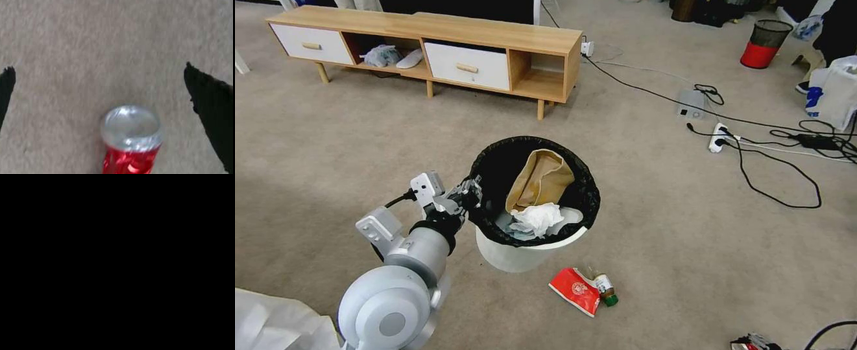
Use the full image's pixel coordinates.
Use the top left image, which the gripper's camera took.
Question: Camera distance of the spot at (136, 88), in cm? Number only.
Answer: 22.8

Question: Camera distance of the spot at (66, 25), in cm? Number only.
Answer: 18.9

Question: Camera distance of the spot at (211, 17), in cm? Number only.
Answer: 25.5

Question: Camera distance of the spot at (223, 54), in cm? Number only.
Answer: 26.9

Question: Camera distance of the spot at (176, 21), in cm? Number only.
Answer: 23.6

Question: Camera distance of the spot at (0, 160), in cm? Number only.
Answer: 18.1

